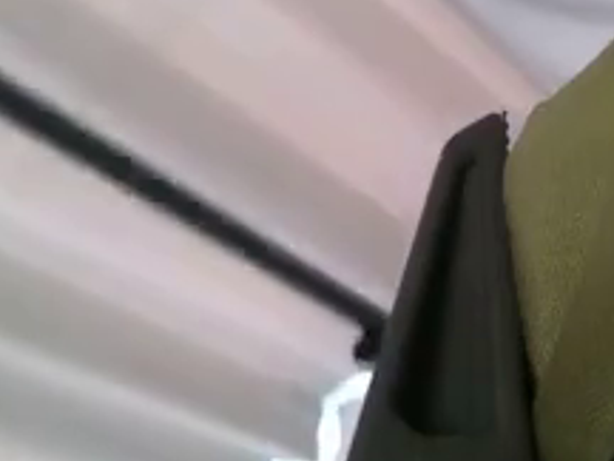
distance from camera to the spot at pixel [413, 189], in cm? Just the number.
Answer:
149.2
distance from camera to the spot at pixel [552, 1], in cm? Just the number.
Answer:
62.8
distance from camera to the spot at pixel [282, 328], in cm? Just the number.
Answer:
163.2
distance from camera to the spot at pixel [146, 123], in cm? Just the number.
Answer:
131.7
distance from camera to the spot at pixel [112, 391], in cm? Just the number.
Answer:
160.2
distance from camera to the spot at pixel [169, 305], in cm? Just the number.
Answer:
154.0
